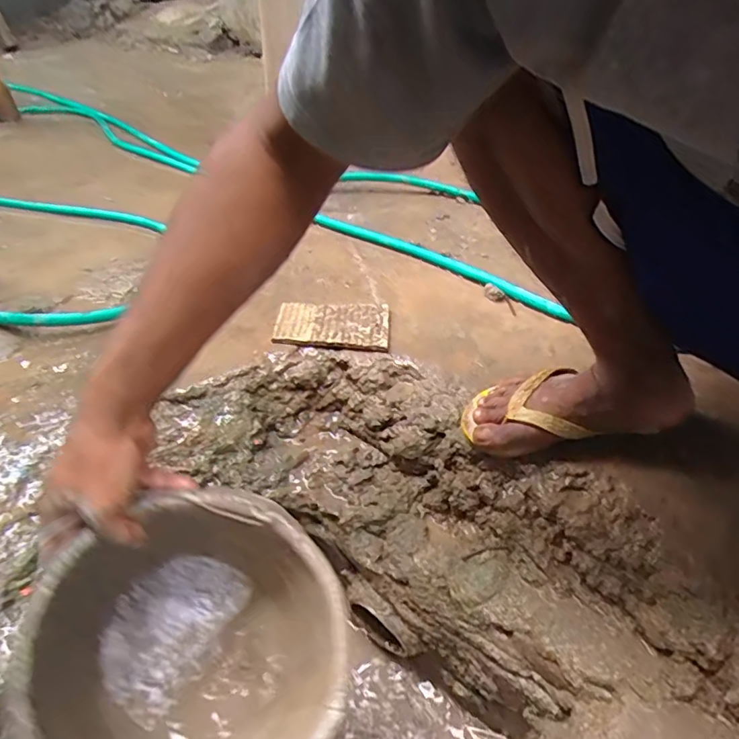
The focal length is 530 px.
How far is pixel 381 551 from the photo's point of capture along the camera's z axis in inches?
24.29

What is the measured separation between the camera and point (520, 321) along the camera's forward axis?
30.33 inches

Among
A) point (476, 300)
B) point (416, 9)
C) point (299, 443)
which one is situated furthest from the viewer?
point (476, 300)

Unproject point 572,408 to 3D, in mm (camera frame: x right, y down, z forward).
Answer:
(208, 40, 545)

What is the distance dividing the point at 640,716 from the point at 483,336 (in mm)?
460

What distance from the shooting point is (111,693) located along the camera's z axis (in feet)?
1.567

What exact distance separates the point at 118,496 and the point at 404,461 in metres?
0.349

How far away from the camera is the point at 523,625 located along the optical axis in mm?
505

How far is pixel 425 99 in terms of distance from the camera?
0.895ft

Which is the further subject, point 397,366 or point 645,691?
point 397,366

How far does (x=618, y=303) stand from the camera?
48.6 centimetres

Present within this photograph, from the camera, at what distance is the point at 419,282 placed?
34.10 inches

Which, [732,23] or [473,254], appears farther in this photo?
[473,254]

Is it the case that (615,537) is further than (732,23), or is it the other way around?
(615,537)

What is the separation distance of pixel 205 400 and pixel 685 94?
0.584 metres

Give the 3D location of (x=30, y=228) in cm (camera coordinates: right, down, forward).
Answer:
(-63.1, -26.2, 98.6)

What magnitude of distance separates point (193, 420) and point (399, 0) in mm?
526

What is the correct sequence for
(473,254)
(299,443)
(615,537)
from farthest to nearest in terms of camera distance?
(473,254), (299,443), (615,537)

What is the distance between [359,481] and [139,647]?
29.0 cm

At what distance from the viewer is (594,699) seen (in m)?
0.467

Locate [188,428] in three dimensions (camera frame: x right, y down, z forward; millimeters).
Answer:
(-223, 72, 652)

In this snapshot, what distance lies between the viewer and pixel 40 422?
617 millimetres

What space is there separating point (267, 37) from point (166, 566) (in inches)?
38.63
